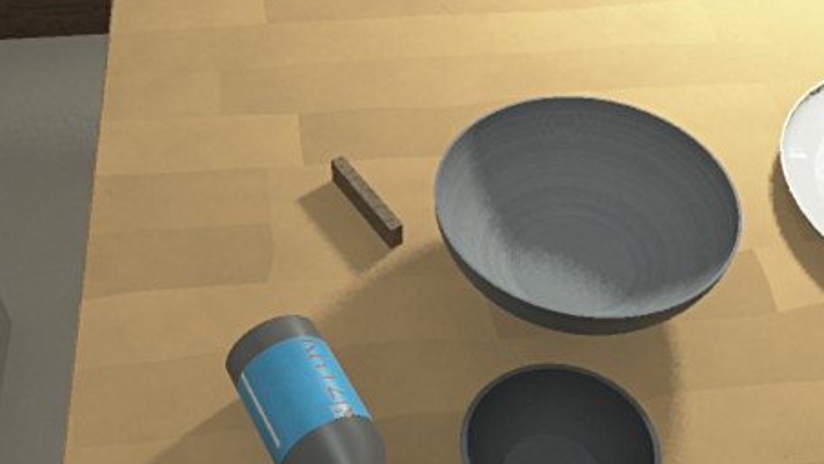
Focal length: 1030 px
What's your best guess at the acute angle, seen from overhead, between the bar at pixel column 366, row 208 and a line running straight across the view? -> about 56 degrees
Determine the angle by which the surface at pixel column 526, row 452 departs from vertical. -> about 90 degrees
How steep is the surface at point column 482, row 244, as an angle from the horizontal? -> about 39 degrees
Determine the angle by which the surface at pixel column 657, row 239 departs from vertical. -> about 51 degrees
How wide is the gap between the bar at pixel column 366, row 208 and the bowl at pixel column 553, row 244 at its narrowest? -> about 32 millimeters
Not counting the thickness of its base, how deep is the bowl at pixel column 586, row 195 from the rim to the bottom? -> about 58 millimeters
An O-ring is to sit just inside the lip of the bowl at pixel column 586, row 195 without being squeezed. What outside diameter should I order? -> about 157 millimeters
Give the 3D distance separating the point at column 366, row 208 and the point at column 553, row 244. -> about 111 millimeters
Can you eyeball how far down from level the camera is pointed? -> about 48 degrees
